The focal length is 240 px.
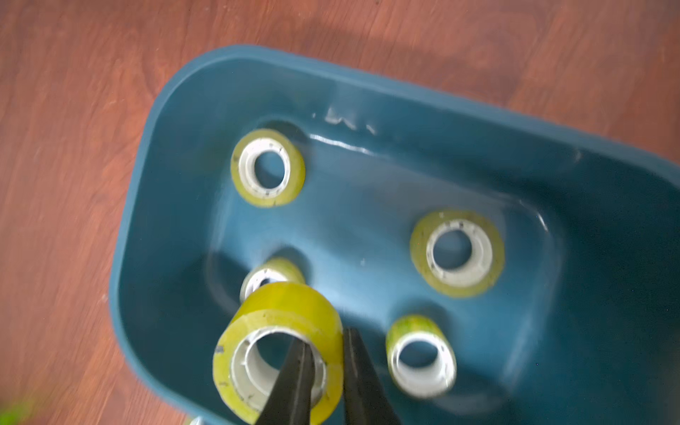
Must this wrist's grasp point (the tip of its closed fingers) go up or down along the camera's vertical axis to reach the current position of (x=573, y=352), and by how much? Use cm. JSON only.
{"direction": "down", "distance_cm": 2.1}

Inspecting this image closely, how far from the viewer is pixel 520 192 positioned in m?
0.142

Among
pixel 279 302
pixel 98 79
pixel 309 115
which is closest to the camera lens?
pixel 279 302

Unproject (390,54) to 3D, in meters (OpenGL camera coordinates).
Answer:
(0.040, 0.097, -0.159)

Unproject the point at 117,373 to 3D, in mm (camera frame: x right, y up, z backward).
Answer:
(-184, -130, -204)

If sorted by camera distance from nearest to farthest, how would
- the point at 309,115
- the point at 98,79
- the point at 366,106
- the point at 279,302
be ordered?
the point at 279,302 < the point at 366,106 < the point at 309,115 < the point at 98,79

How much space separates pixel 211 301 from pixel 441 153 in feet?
0.588

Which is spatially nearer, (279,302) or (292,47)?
(279,302)

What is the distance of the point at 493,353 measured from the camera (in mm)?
154

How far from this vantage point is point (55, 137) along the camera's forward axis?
200 millimetres

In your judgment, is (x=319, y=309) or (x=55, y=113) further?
(x=55, y=113)

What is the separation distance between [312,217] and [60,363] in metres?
0.263

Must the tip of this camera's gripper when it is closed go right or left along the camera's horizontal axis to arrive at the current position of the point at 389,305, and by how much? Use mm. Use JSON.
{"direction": "right", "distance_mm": 38}

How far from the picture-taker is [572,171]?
103mm

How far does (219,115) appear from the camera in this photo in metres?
0.142

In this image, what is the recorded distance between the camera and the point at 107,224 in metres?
0.197

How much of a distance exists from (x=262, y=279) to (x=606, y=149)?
176 millimetres

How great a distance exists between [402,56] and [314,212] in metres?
0.113

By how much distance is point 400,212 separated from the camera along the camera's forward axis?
0.158 m

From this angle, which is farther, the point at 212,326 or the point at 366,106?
the point at 212,326

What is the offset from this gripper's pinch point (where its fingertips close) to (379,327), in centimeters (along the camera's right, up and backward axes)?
(3.2, -2.5, -6.9)

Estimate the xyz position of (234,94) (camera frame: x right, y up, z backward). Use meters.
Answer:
(-0.054, 0.061, -0.134)

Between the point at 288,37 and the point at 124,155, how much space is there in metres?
0.156

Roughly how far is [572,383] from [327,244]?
5.88 inches

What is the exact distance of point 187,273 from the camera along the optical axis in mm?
163

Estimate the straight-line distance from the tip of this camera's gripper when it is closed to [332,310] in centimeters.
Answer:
1.5

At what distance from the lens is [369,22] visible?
0.525 ft
